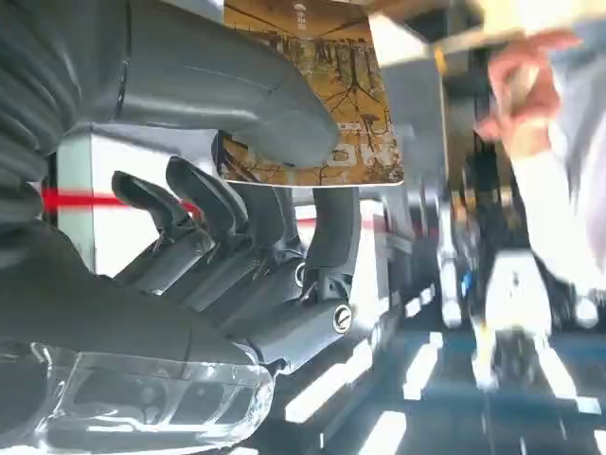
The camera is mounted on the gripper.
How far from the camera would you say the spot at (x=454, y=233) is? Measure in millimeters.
I'd say 1911 millimeters.

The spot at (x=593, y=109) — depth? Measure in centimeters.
I'd say 70.5 centimeters.

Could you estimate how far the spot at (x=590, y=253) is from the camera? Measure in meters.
About 0.732 meters.

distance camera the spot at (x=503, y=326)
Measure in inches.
The spot at (x=503, y=326) sits about 66.6 inches away.

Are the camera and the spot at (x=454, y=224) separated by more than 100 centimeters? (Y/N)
Y.

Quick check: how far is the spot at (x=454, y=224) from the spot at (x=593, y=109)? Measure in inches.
roughly 48.6 inches

